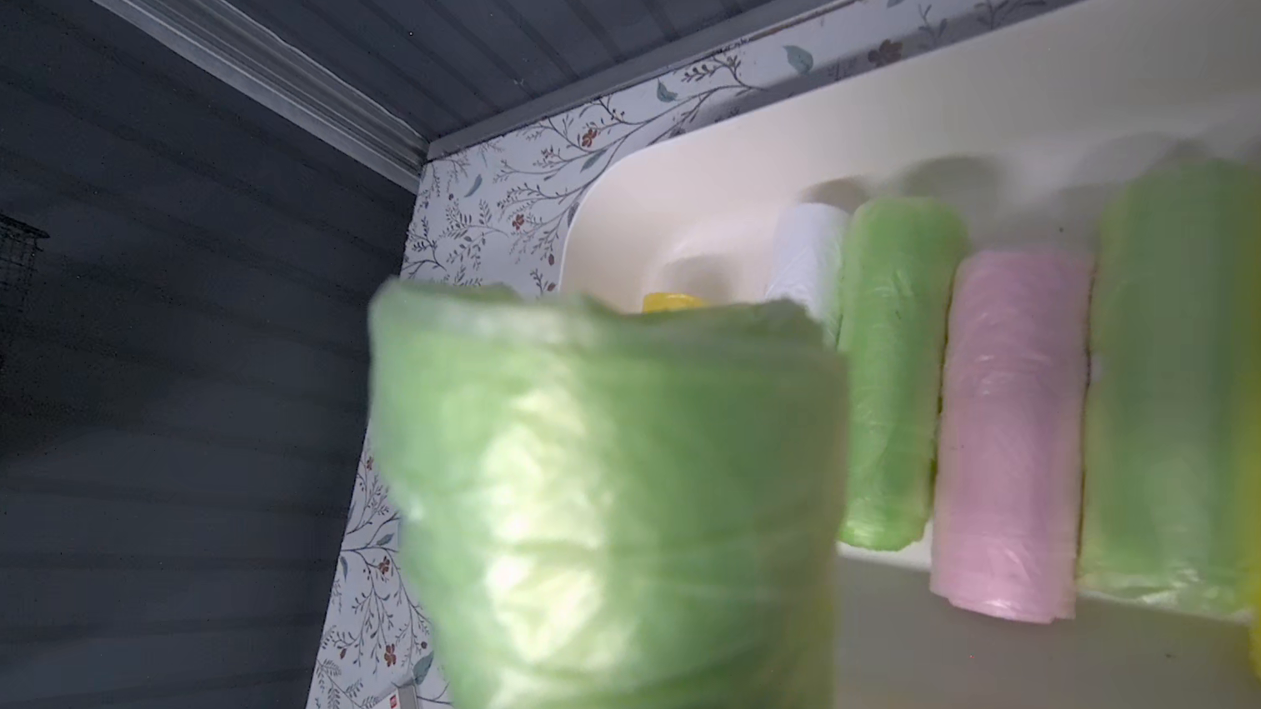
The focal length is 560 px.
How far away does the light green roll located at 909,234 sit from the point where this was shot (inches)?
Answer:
Looking through the camera, the light green roll located at 909,234 is about 9.4 inches away.
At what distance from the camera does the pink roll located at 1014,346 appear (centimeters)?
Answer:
The distance between the lens and the pink roll located at 1014,346 is 21.5 centimeters.
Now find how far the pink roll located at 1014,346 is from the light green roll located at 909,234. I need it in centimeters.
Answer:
distance from the light green roll located at 909,234 to the pink roll located at 1014,346 is roughly 6.2 centimeters
